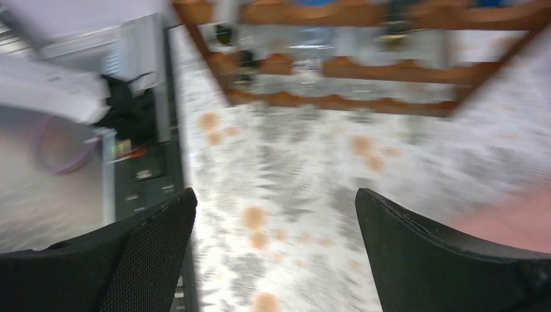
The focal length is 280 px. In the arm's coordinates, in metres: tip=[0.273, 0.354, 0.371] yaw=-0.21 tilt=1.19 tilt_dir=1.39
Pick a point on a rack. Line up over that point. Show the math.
Rack: at (436, 14)
Going straight down, the gripper lands at: (296, 233)
Error right in the picture ≈ 0.167 m
Error up in the picture ≈ 0.215 m
Picture right, in the arm's axes = (cos(yaw), sin(yaw)) = (cos(-0.21), sin(-0.21)) = (0.978, -0.208)
Picture up, in the arm's axes = (-sin(yaw), cos(yaw)) = (0.208, 0.978)
Move = error right · picture right + error up · picture up = 0.167 · (0.978, -0.208) + 0.215 · (0.208, 0.978) = (0.208, 0.176) m
New position = tip + move = (0.273, 0.354) + (0.208, 0.176) = (0.481, 0.530) m
Distance to move = √(0.208² + 0.176²) = 0.272 m
Already lined up (within 0.02 m)? 0.272 ≥ 0.02, so no
